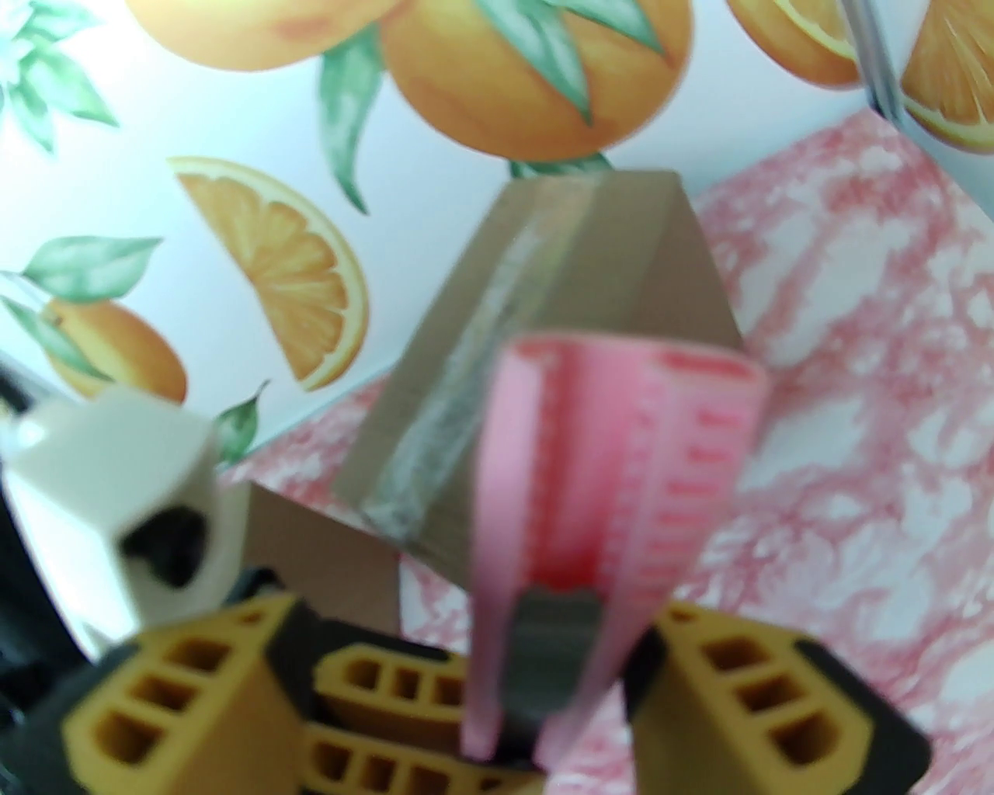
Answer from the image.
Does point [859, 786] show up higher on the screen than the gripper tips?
No.
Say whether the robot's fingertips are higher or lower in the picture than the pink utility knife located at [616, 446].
Lower.
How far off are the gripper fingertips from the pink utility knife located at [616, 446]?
Roughly 0.052 metres.
